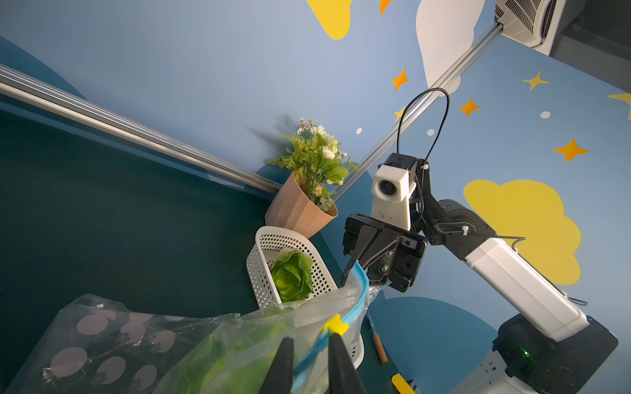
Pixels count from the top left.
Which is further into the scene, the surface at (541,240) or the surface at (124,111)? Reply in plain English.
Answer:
The surface at (541,240) is further away.
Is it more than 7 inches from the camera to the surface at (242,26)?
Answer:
Yep
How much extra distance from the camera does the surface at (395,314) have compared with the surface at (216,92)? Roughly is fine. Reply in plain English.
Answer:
It's 12 inches farther away.
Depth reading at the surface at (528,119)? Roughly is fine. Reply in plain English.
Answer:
It's 27 inches away.
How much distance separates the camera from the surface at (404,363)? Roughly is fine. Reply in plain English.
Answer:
Approximately 30 inches.
